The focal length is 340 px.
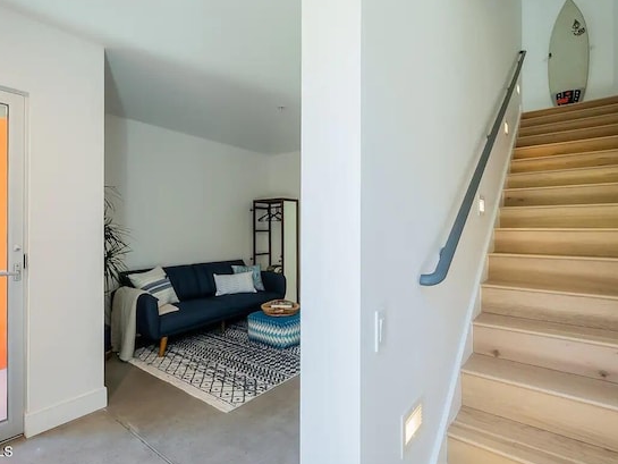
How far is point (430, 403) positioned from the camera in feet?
4.70

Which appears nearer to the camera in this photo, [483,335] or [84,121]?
[483,335]

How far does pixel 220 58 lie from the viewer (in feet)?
8.37

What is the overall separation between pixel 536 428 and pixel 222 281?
362cm

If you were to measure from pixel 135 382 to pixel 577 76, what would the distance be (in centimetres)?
639

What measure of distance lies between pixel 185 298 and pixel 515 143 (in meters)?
4.01

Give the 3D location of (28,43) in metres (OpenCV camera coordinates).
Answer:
(-1.70, -1.14, 2.00)

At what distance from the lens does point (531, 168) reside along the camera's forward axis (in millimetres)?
3109

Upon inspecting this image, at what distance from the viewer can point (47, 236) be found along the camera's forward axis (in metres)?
2.08

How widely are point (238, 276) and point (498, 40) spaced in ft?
12.1

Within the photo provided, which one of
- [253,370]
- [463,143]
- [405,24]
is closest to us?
[405,24]

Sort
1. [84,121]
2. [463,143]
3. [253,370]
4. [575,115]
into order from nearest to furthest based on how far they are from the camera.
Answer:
[463,143], [84,121], [253,370], [575,115]

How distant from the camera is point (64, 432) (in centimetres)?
203

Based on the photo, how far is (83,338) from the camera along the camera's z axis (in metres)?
2.26

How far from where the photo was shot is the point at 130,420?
219 cm

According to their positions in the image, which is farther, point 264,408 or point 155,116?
point 155,116

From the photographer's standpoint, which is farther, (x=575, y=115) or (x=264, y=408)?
(x=575, y=115)

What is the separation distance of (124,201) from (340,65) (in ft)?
12.2

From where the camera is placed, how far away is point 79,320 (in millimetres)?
2245

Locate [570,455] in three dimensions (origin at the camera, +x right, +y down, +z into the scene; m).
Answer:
(1.00, 0.86, 1.37)

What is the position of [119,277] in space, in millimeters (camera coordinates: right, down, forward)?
(-2070, 494, 3656)

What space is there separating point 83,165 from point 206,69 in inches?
47.1

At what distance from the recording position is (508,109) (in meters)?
3.24
